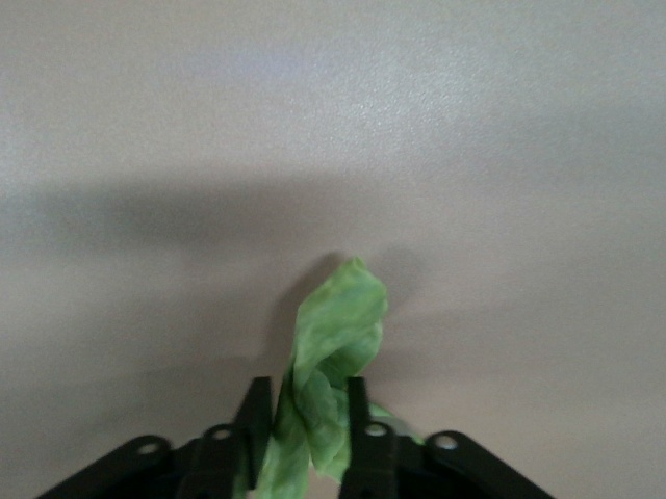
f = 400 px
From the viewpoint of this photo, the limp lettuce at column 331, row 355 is 15 centimeters away.
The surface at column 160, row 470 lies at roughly 10 centimeters from the camera.
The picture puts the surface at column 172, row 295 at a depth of 16 centimeters.
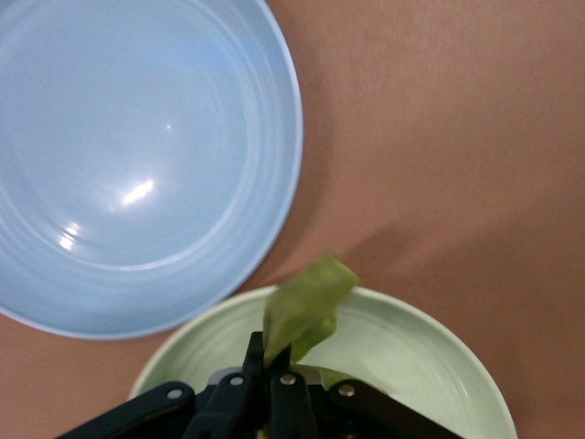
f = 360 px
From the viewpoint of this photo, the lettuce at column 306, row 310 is 13 centimeters away.
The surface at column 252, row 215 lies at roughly 17 centimeters from the camera.
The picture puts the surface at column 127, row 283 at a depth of 18 centimeters.
